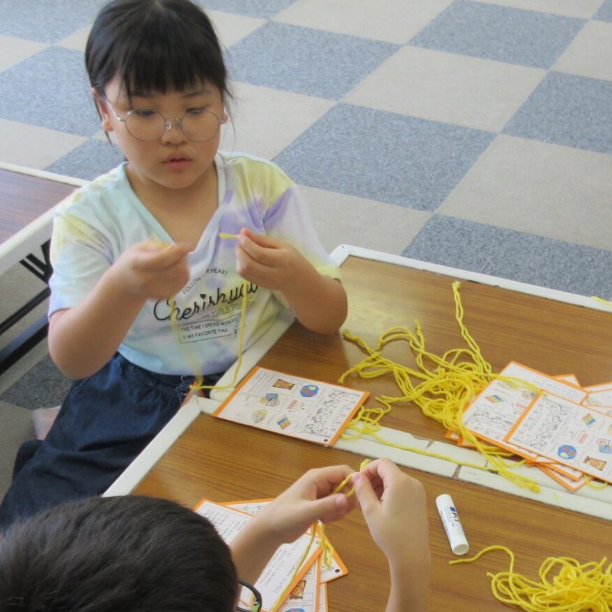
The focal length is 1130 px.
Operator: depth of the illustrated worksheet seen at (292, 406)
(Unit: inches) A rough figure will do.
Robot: I'd say 46 inches.
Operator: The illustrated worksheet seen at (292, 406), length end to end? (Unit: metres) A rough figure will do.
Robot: close to 0.14 metres
